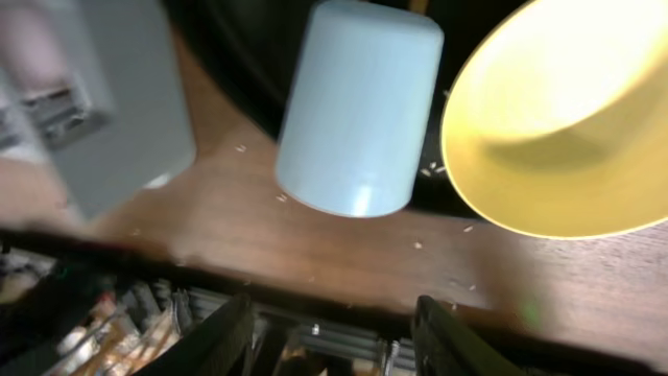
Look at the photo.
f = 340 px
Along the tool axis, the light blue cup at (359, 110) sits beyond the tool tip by seven centimetres.
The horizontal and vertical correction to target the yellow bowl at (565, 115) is thirteen centimetres to the right and three centimetres up.
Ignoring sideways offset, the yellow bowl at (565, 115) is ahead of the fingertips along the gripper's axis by twelve centimetres.
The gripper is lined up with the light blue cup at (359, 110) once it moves one centimetre to the right and four centimetres up.
